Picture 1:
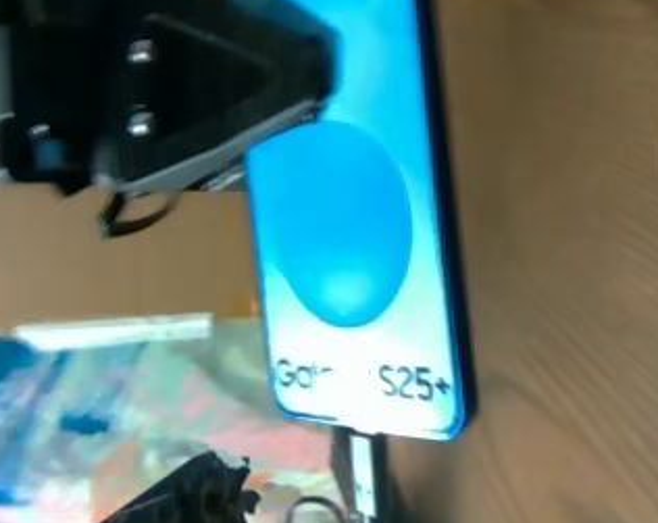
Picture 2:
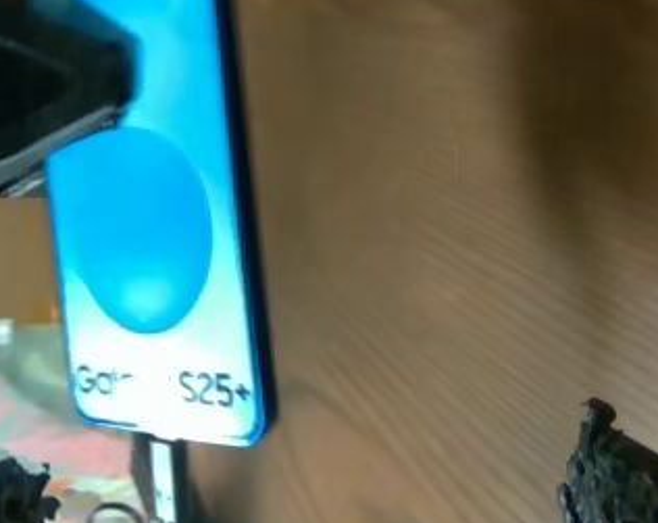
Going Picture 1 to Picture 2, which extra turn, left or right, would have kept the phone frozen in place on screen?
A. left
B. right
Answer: A
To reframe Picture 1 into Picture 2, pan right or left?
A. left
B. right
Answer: B
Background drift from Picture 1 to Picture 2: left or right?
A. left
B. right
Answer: A
